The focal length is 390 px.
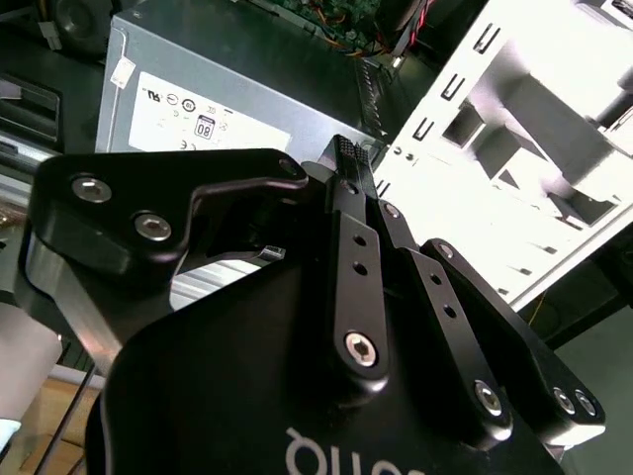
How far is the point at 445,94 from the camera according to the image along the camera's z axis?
0.173m

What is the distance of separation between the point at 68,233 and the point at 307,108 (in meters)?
0.145

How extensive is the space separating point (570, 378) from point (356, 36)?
11.03 inches

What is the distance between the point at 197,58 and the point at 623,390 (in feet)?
6.696

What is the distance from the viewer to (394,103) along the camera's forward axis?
0.833 feet

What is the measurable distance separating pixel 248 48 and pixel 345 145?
9.8cm

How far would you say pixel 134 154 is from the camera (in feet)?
0.292

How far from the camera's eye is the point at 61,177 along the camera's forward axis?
7.4 centimetres

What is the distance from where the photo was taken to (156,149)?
0.696 feet

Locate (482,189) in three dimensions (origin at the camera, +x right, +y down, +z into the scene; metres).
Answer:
(0.175, -0.049, 0.407)

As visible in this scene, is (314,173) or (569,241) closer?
(314,173)

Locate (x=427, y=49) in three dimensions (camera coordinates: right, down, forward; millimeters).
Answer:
(51, -84, 176)

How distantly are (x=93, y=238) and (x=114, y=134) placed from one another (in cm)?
16.1

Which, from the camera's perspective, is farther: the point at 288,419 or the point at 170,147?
the point at 170,147

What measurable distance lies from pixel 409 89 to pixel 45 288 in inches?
8.74

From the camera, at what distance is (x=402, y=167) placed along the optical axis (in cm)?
19.7

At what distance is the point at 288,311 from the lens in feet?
0.262

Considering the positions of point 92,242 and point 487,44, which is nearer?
point 92,242

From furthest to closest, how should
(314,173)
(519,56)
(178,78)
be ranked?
1. (519,56)
2. (178,78)
3. (314,173)

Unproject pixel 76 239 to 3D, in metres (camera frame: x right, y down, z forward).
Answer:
(-0.043, 0.001, 0.071)

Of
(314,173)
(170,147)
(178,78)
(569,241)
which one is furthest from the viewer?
(569,241)

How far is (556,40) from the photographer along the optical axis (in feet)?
1.010

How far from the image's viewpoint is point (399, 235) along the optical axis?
124 millimetres
